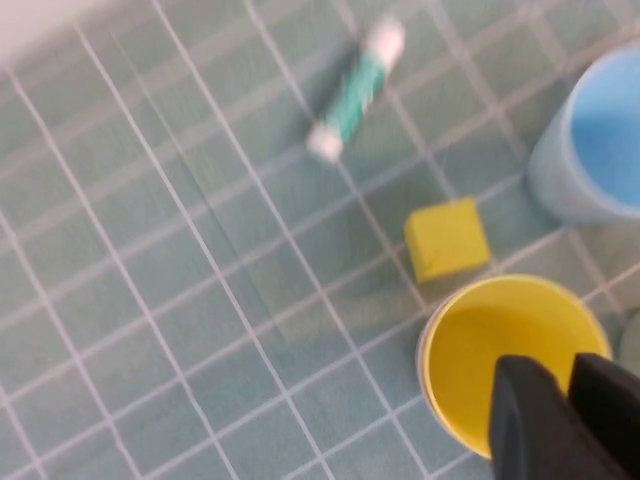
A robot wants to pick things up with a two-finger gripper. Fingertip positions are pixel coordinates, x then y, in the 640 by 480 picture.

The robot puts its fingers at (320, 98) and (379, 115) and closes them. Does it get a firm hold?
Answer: Yes

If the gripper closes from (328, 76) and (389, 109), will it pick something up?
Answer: Yes

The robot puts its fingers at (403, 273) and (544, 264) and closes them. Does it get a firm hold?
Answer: No

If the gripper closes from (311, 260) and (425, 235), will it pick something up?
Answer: No

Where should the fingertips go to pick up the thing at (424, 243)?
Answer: [[391, 255], [489, 230]]

